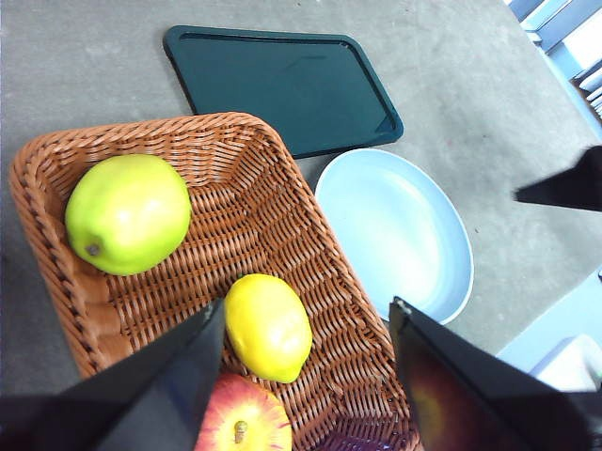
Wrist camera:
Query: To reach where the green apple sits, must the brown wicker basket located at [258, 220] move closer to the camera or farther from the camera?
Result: Closer
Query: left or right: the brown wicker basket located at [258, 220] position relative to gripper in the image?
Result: Left
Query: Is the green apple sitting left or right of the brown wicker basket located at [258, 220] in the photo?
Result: Left
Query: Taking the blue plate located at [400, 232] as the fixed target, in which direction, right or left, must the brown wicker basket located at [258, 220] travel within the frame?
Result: Right
